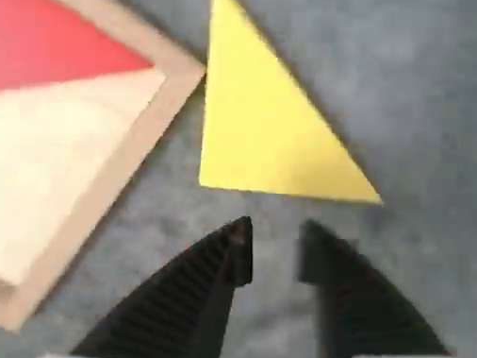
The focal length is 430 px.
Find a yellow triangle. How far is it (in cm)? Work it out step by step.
Position in the image: (269, 142)
Edge pixels: (201, 163), (302, 89)
Size in pixels = √((302 − 201)² + (163 − 89)²) = 125 px
Real size ≈ 4.5 cm
Depth = focal length × real size ÷ size in pixels = 430 × 4.5 ÷ 125 = 15.5 cm
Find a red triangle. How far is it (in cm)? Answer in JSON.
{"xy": [32, 41], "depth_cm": 13.8}
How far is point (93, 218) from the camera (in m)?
0.154
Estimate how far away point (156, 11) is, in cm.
14.5
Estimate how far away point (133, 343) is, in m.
0.081
